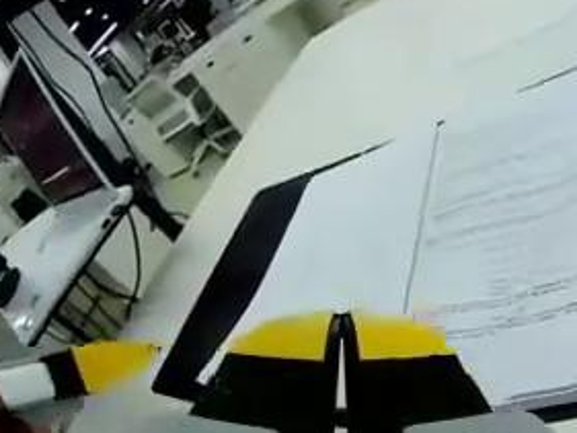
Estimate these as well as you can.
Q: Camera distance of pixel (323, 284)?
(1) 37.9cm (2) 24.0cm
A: 1
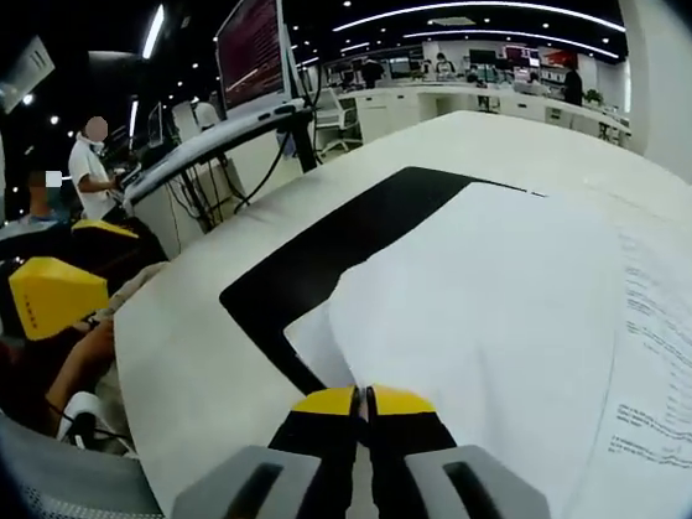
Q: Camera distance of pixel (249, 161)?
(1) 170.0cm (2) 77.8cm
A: 1
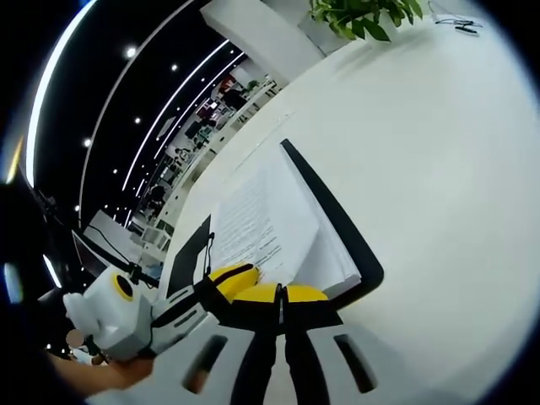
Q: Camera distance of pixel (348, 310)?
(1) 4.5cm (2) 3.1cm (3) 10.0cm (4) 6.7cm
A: 3
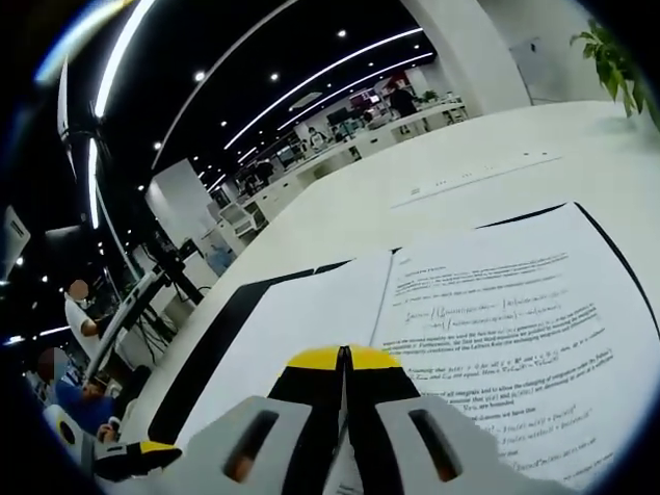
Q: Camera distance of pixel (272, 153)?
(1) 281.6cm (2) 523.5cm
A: 2
